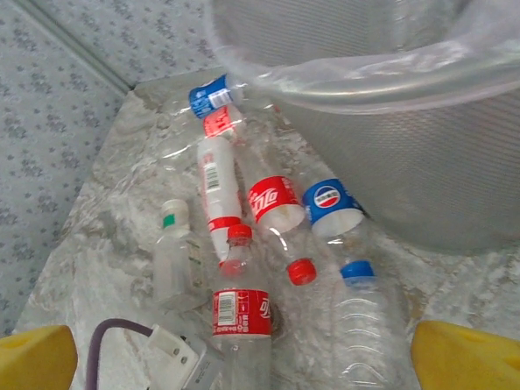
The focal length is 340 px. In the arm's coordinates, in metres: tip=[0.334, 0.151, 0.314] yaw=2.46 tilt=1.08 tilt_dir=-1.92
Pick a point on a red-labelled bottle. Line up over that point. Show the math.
Red-labelled bottle: pixel (241, 300)
Going straight down, the gripper lands at: (402, 387)
Error right in the image ≈ -0.141 m
Error up in the image ≈ 0.091 m
Image right, in the arm's axes = (cos(yaw), sin(yaw)) = (cos(2.46), sin(2.46)) = (-0.777, 0.630)
Image up, in the arm's axes = (-sin(yaw), cos(yaw)) = (-0.630, -0.777)
Move = error right × image right + error up × image up = -0.141 × (-0.777, 0.630) + 0.091 × (-0.630, -0.777) = (0.052, -0.160) m
New position = tip + move = (0.334, 0.151) + (0.052, -0.160) = (0.386, -0.009) m
Distance to move = √(0.052² + (-0.160)²) = 0.168 m
Lined up before moving (within 0.02 m)? 0.168 ≥ 0.02, so no
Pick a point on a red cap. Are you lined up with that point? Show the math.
Red cap: pixel (301, 271)
Going straight down, the gripper lands at: (402, 387)
Error right in the image ≈ -0.077 m
Error up in the image ≈ 0.119 m
Image right, in the arm's axes = (cos(yaw), sin(yaw)) = (cos(2.46), sin(2.46)) = (-0.777, 0.630)
Image up, in the arm's axes = (-sin(yaw), cos(yaw)) = (-0.630, -0.777)
Move = error right × image right + error up × image up = -0.077 × (-0.777, 0.630) + 0.119 × (-0.630, -0.777) = (-0.015, -0.141) m
New position = tip + move = (0.334, 0.151) + (-0.015, -0.141) = (0.319, 0.010) m
Distance to move = √((-0.015)² + (-0.141)²) = 0.142 m
Lined up (within 0.02 m)? 0.142 ≥ 0.02, so no
